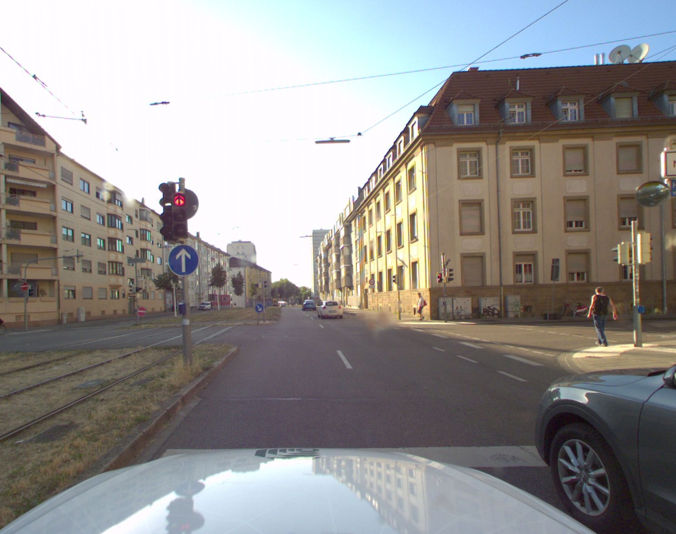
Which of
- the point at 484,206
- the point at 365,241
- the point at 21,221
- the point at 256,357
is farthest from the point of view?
the point at 365,241

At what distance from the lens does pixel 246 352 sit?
10.9 m

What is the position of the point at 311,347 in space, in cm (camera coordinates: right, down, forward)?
(-87, 251, 1211)

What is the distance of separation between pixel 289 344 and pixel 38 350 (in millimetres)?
8433

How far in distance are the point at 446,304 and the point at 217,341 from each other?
48.6 ft

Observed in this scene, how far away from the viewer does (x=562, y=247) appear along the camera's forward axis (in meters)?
27.2

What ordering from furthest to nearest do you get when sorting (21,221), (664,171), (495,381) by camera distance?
(21,221) > (664,171) > (495,381)

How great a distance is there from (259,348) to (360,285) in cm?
3593

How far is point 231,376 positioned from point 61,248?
35.2m

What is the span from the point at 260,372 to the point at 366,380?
220cm

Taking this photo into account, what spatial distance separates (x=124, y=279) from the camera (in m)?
46.4

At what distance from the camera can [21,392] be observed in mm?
5719

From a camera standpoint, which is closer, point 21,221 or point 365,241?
point 21,221

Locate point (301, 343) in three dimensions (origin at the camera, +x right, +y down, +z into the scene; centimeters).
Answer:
(-129, 260, 1332)

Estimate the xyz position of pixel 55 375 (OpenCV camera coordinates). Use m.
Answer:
(-5.93, 2.24, 7.36)

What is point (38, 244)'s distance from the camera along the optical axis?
97.6 ft

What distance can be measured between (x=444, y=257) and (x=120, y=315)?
38.7 meters

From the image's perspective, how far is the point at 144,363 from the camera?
8.95 metres

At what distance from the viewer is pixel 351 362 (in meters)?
9.42

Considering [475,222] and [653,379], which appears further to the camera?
[475,222]

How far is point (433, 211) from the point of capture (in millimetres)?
26538

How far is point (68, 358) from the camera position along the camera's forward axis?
32.1 ft

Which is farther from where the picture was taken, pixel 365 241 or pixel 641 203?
pixel 365 241
